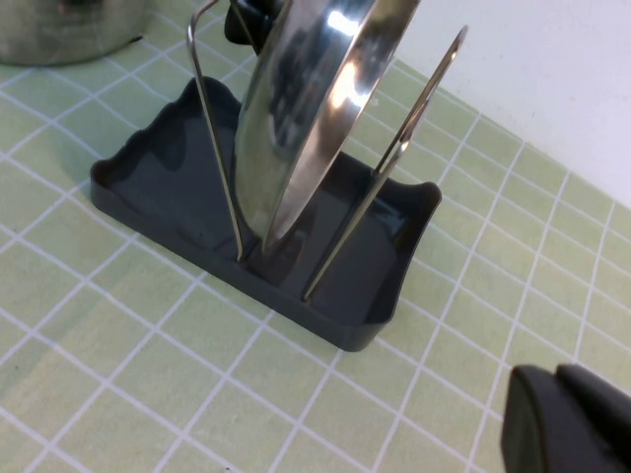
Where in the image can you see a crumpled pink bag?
crumpled pink bag not visible
lid visible? (yes/no)
yes
For this image, determine the depth of the rack at (177, 212).
387mm
